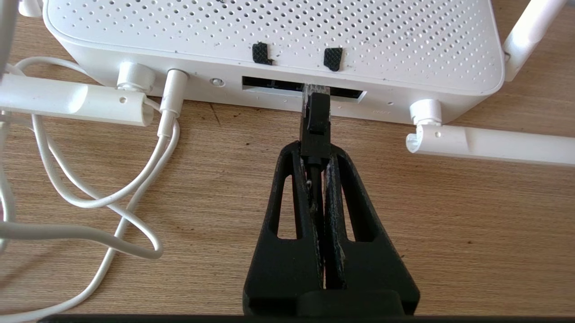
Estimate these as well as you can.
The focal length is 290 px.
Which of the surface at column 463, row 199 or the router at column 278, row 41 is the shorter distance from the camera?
The router at column 278, row 41.

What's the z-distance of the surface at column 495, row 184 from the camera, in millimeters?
Approx. 167 millimeters.

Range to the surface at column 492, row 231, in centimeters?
Approx. 16 centimeters.

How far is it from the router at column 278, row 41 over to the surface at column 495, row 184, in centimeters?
Approx. 15 centimeters.

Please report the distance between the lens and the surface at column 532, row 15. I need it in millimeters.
Approx. 137 millimeters.

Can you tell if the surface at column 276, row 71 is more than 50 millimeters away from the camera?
Yes.

